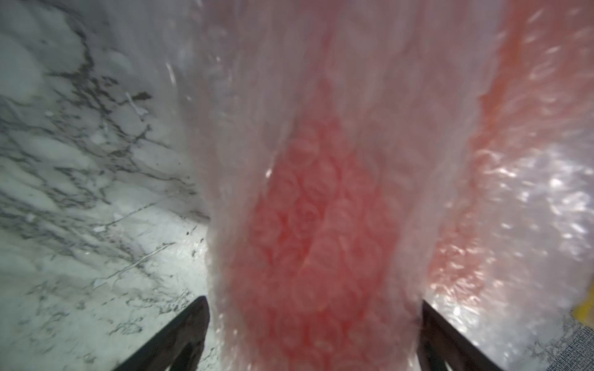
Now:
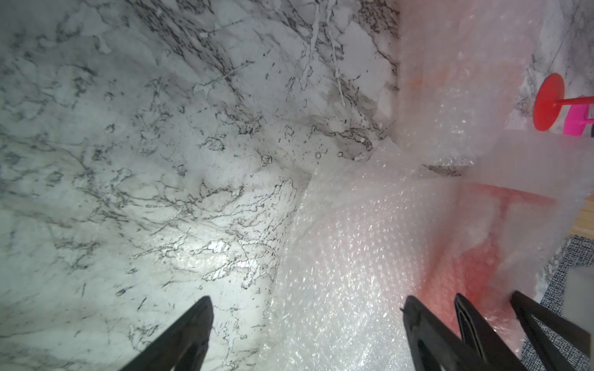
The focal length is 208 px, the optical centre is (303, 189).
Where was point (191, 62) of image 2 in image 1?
[86, 259]
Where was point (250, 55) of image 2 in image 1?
[167, 237]
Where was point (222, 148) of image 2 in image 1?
[139, 330]
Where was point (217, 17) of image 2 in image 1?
[116, 207]
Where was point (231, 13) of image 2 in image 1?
[136, 198]
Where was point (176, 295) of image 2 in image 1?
out of view
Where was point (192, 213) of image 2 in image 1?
out of view
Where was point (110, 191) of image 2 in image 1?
out of view
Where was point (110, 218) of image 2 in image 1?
out of view
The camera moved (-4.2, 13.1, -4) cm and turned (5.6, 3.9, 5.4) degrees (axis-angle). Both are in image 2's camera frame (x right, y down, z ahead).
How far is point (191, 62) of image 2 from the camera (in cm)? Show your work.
Same point in image 1: (86, 259)
Lens distortion: small, but non-square pixels can throw off triangulation
Depth ≈ 13.4 cm
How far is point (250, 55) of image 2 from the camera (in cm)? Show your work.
Same point in image 1: (167, 237)
Lens distortion: small, but non-square pixels can throw off triangulation
Depth ≈ 14.5 cm
